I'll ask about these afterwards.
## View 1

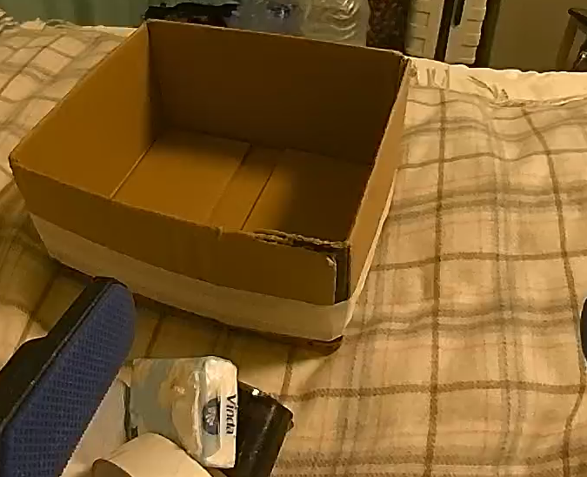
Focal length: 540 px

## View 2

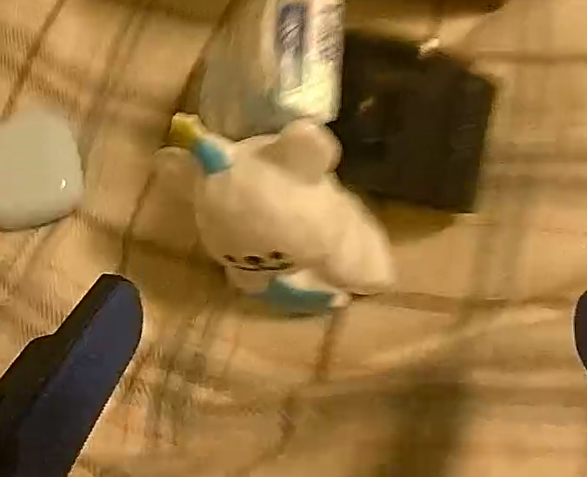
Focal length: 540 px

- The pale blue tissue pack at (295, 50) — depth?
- 0.139 meters.
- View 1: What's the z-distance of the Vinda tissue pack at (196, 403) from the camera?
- 0.240 meters.
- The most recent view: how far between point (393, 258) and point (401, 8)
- 0.113 meters.
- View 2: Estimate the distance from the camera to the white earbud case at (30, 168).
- 0.210 meters.
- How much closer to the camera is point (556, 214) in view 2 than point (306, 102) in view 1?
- 0.249 meters.
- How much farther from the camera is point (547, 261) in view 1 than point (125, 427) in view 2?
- 0.169 meters.
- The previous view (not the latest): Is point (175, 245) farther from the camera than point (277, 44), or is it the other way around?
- Point (277, 44).
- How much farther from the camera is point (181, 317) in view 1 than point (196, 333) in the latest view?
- 0.175 meters.
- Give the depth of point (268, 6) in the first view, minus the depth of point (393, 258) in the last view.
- 1.701 meters.
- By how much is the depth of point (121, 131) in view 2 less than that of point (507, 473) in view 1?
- 0.049 meters.
